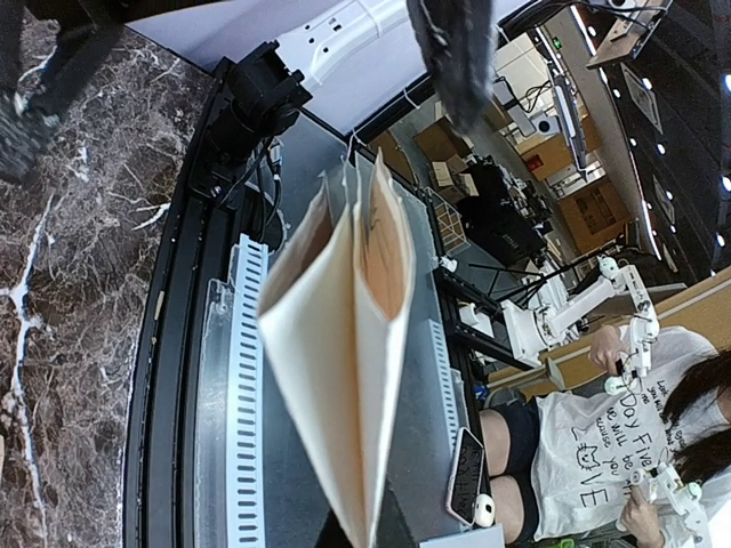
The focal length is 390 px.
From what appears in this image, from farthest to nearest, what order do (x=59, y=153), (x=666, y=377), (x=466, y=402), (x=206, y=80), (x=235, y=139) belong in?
(x=666, y=377) → (x=466, y=402) → (x=206, y=80) → (x=235, y=139) → (x=59, y=153)

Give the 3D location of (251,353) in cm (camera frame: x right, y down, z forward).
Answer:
(-10.2, 7.6, 37.3)

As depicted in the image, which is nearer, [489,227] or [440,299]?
[440,299]

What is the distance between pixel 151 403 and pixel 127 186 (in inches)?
8.38

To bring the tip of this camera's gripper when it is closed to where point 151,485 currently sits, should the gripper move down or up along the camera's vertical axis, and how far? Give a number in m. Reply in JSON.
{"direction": "down", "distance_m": 0.108}

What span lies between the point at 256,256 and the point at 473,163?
349.5cm

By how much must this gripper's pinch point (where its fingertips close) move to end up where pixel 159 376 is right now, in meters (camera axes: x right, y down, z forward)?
(-0.167, 0.030, 0.201)

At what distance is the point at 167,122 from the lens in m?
0.414

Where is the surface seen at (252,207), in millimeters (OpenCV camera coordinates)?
(-126, -84, 466)

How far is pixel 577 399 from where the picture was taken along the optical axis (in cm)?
85.4

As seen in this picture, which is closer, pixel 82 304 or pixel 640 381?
pixel 82 304

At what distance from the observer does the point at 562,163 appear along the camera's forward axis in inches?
163.92

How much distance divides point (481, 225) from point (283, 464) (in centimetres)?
328.7

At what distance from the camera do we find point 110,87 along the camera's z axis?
362 millimetres

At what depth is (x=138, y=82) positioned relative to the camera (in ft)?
1.314

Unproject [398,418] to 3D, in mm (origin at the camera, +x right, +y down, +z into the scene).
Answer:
(56, 189, 494)

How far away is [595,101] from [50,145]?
19.415 ft

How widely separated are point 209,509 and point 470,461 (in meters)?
0.425

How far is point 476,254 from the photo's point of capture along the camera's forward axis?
3.375 meters

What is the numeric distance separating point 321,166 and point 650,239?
595.5cm

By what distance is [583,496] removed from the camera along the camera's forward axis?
0.705 meters

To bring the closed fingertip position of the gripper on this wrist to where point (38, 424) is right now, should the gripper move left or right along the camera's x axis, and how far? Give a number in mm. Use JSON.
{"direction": "left", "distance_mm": 228}

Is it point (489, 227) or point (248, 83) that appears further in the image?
point (489, 227)

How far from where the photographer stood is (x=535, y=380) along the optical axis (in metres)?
1.535

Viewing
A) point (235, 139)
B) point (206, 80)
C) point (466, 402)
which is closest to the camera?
point (235, 139)

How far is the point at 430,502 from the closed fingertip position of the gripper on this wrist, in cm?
45.7

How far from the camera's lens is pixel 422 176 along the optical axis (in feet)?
10.421
